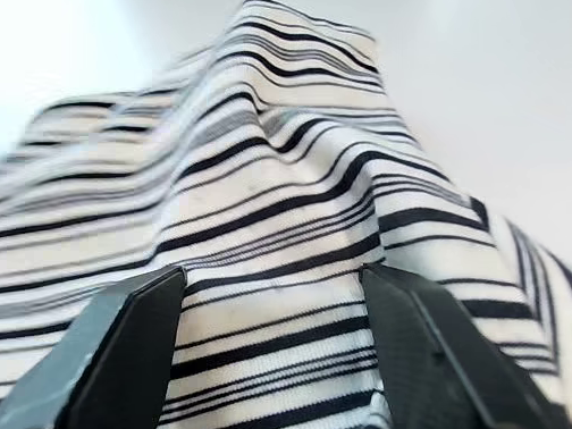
Could you figure out which of the point at (356, 99) and the point at (259, 260) is farther away?
The point at (356, 99).

Is the striped cloth at (255, 187) less than 190 millimeters away from where the picture was taken?
Yes.

The point at (316, 28) — depth?
185 millimeters.

The striped cloth at (255, 187) to the point at (259, 260), how far?
25 millimeters.

How far off is the point at (319, 292) from whoever took this picture?
99 millimeters.

From where the camera is, is the point at (94, 217) the more distant one compared to the point at (316, 280)?
Yes.

